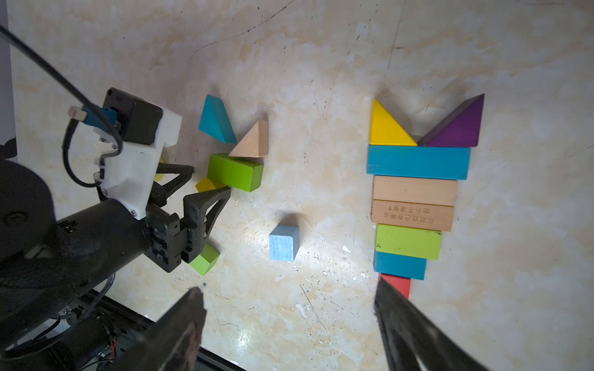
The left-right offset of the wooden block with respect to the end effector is 126 mm to the right.
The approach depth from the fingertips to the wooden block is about 124 mm.
